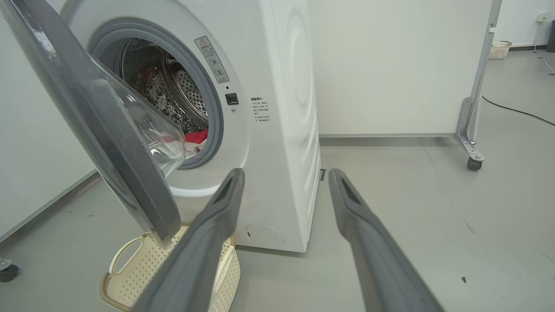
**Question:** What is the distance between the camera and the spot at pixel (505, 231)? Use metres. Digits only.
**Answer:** 0.523

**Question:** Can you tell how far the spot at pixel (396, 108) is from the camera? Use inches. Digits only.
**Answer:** 34.7

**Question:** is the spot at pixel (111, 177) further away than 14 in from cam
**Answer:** no

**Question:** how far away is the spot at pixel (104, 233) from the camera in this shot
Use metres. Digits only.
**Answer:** 0.837

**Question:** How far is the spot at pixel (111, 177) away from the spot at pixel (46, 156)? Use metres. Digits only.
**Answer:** 1.157

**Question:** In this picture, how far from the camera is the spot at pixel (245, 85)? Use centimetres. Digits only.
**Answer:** 38.3

